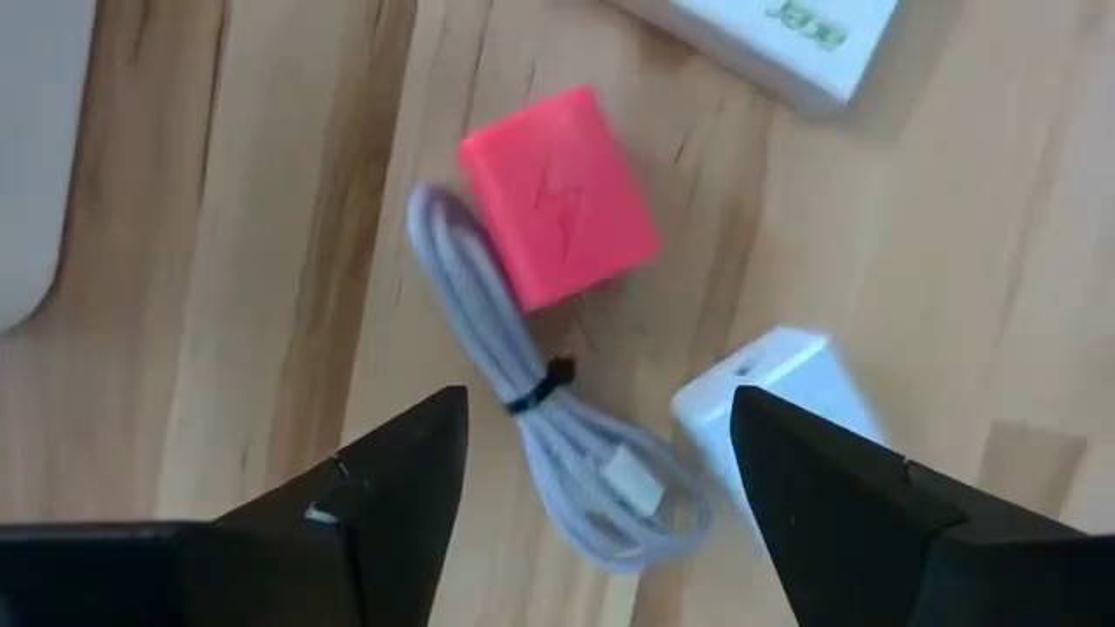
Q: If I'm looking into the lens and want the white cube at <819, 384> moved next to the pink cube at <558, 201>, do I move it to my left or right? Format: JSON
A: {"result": "right"}
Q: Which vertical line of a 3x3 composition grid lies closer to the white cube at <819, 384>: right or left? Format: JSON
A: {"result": "right"}
